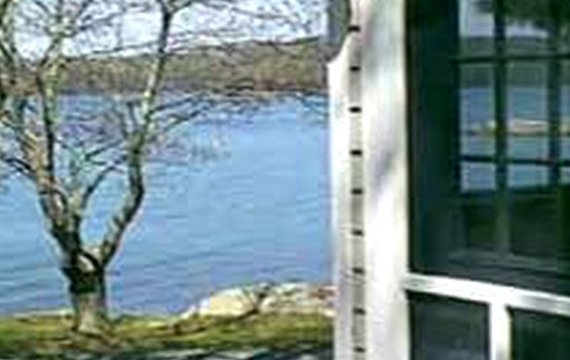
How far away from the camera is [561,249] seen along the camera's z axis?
4.56m

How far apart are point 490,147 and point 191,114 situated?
15.8 m

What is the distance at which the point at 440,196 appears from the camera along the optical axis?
197 inches

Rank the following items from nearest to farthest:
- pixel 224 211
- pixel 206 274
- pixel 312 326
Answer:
1. pixel 312 326
2. pixel 206 274
3. pixel 224 211

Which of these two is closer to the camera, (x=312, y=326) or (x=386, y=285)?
(x=386, y=285)

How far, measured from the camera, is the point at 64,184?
20018 millimetres

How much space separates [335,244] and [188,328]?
1368 centimetres

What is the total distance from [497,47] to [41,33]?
49.9 ft

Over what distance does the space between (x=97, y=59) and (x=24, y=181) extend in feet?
6.25

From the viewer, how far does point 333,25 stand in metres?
5.40

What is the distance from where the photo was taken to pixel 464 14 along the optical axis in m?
4.86

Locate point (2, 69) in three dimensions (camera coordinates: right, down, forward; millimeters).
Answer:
(-2521, -987, 14640)

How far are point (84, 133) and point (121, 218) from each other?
1144 mm

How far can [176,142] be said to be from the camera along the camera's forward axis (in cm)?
2095

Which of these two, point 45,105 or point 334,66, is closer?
point 334,66

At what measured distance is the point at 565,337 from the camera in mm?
4545

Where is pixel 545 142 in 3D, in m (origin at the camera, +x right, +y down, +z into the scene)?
(0.73, -0.10, 4.62)

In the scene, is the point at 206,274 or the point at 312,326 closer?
the point at 312,326

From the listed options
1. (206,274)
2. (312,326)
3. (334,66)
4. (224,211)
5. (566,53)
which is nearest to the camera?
(566,53)

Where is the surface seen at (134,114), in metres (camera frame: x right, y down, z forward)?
(-1.82, -0.79, 19.90)

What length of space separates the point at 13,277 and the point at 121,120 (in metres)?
5.91

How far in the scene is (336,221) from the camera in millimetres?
5458

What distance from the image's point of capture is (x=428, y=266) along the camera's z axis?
5054 mm
